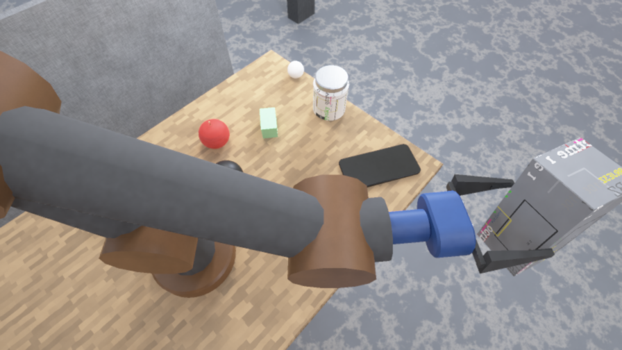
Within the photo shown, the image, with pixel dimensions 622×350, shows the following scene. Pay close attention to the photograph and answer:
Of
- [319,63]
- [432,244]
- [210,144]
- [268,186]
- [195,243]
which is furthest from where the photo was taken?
[319,63]

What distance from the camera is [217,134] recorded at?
0.648 m

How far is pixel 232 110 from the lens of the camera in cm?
74.8

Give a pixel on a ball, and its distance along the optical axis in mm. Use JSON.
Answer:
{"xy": [295, 69], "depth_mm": 771}

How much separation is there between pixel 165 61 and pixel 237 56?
1403 mm

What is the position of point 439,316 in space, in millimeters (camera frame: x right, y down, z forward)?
(559, 613, 1385)

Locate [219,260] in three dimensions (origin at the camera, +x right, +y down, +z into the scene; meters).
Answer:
(-0.153, 0.143, 0.533)

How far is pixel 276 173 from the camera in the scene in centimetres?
66.2

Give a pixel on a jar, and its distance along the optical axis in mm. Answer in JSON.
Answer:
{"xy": [330, 92], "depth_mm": 656}

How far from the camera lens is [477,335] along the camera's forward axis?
4.424 ft

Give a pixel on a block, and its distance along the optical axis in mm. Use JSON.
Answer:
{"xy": [269, 123], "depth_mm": 688}

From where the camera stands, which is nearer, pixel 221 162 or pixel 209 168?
pixel 209 168

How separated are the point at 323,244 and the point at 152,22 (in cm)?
78.9

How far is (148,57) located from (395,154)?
2.328 feet

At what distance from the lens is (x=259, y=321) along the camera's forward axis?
51.9 centimetres

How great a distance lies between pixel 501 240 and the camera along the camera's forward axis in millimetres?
444

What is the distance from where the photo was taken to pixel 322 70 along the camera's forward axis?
672 mm

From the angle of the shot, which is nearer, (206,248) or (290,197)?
(290,197)

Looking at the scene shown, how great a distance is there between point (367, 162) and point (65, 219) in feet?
1.666

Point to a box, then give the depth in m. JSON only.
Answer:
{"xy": [554, 201], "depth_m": 0.343}

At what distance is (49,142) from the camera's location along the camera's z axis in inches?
10.21
